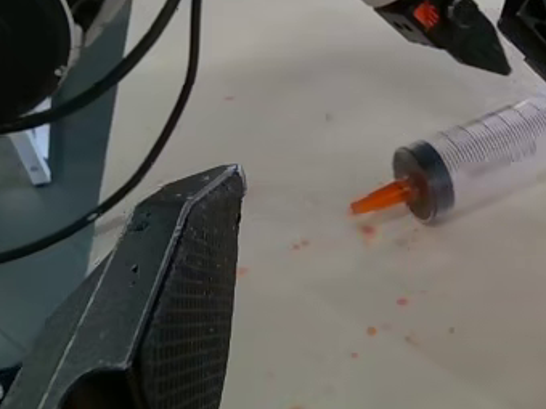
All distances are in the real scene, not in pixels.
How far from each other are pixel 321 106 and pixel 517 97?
0.114 metres

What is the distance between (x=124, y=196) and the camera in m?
0.325

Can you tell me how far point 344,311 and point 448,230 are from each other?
0.064 m

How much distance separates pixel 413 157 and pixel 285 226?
0.226 ft

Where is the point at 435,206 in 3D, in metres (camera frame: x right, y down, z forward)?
(0.073, 0.001, 0.279)

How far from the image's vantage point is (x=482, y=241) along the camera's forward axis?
276 mm

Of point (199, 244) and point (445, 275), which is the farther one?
point (445, 275)

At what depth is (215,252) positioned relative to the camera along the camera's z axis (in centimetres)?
8.8

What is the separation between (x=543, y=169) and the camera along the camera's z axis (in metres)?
0.302

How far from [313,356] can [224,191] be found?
0.163 meters

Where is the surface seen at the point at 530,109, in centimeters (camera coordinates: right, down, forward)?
(12.6, -4.6, 29.7)

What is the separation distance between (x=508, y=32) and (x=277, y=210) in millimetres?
135

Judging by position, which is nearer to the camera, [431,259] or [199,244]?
[199,244]

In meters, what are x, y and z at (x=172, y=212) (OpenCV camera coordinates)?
(-0.012, 0.001, 0.080)

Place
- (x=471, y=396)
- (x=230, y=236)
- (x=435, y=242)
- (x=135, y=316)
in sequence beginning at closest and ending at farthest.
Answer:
(x=135, y=316) → (x=230, y=236) → (x=471, y=396) → (x=435, y=242)

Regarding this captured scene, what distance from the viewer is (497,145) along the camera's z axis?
0.287 m

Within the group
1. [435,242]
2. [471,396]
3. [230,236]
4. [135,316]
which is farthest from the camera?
[435,242]

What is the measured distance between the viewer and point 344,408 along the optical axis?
227 millimetres

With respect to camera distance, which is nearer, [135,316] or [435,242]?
[135,316]

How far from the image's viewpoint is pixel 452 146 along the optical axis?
28.0 cm

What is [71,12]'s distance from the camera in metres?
0.236

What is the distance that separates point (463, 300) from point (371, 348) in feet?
0.143

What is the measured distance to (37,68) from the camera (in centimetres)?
23.1
